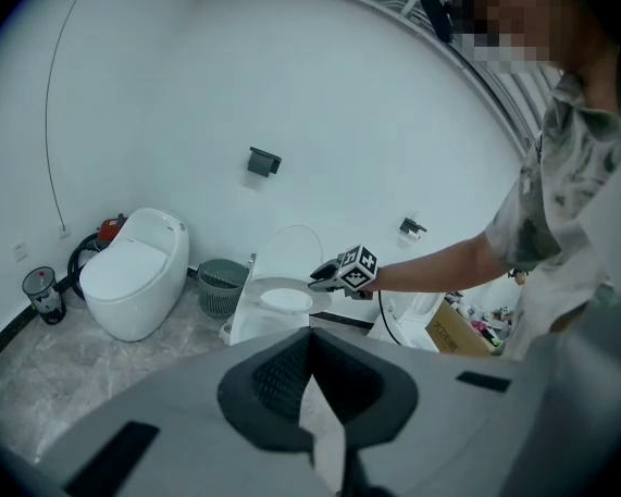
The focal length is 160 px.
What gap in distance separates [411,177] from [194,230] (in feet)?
5.521

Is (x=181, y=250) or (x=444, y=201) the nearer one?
(x=181, y=250)

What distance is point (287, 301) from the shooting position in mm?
859

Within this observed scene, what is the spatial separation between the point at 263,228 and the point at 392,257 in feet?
3.448

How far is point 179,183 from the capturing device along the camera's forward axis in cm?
95.2

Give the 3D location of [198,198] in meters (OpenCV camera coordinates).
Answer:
(-0.801, -0.354, 1.010)

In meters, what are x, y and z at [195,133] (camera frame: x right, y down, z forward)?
(-0.778, -0.773, 0.828)

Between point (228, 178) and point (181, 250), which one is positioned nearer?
point (181, 250)

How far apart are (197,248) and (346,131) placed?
138.9cm

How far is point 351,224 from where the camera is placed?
1.161 metres

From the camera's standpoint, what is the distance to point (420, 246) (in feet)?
4.165

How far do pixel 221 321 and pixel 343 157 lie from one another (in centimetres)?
141.7

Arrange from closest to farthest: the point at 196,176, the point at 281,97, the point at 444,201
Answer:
1. the point at 281,97
2. the point at 196,176
3. the point at 444,201

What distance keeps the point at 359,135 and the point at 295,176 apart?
50.7cm

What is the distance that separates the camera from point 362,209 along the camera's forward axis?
112.0cm

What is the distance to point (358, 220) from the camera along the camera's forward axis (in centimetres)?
114.9

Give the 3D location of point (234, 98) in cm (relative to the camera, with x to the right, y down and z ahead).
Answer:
(-49.0, -96.0, 76.7)

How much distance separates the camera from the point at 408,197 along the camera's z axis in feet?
3.600

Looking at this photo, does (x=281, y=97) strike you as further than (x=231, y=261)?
No

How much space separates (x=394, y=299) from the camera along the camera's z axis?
1249mm

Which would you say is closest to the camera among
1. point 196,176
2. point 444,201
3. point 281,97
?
point 281,97

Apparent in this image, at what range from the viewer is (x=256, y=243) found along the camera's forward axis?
46.03 inches

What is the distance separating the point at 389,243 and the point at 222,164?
135.9cm
